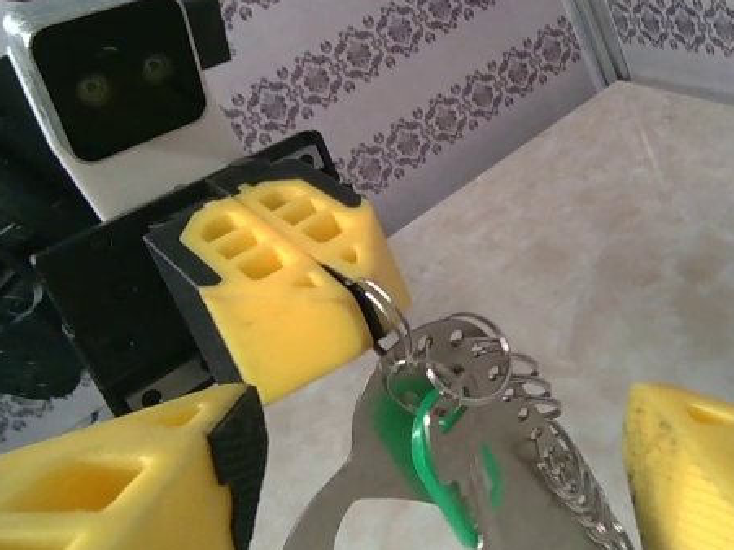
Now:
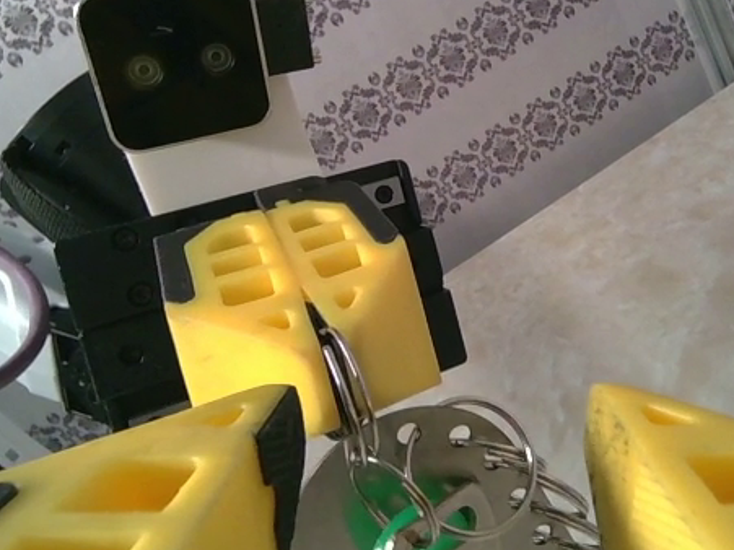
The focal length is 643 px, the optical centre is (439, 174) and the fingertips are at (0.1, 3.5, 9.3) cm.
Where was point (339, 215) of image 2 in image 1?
[301, 190]
